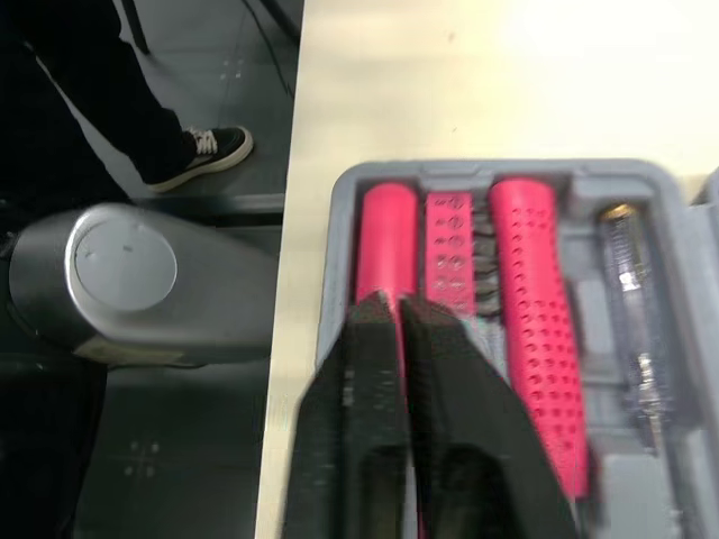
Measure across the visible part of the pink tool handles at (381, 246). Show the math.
Real span ≈ 2.1 cm
Endpoints: (357, 246), (417, 247)
Span in pixels = √((417 - 357)² + (247 - 246)²) = 60 px
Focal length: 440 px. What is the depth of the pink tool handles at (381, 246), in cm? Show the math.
Depth = focal length · real span / span in pixels = 440 · 2.1 / 60 = 15.4 cm
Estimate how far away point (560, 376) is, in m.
0.130
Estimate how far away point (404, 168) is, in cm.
16.1
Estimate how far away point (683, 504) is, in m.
0.116
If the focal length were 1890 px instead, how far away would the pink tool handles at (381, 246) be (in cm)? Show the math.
Depth = focal length · real span / span in pixels = 1890 · 2.1 / 60 = 66.2 cm
